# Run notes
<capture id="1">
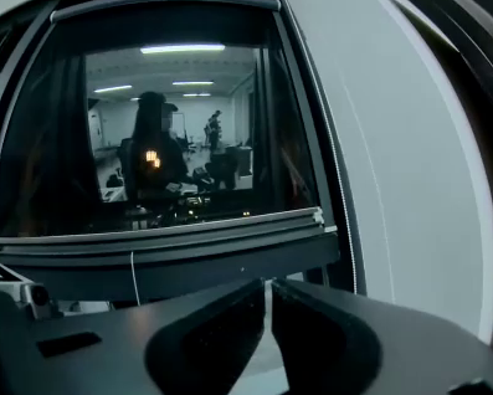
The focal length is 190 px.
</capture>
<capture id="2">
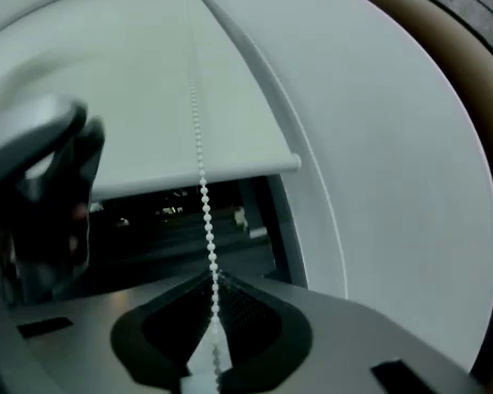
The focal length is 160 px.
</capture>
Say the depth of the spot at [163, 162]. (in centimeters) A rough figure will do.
17 centimeters.
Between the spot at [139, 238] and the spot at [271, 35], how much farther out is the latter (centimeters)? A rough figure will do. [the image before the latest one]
20 centimeters.
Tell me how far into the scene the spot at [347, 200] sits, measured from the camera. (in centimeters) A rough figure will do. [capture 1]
38 centimeters.
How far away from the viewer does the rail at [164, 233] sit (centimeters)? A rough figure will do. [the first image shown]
34 centimeters.
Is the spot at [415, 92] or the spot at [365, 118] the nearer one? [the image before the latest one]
The spot at [415, 92].
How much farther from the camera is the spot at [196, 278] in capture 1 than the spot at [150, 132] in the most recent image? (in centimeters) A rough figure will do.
16 centimeters.
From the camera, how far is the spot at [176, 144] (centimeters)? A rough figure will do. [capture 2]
18 centimeters.
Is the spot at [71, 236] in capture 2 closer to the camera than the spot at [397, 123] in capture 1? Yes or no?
Yes.
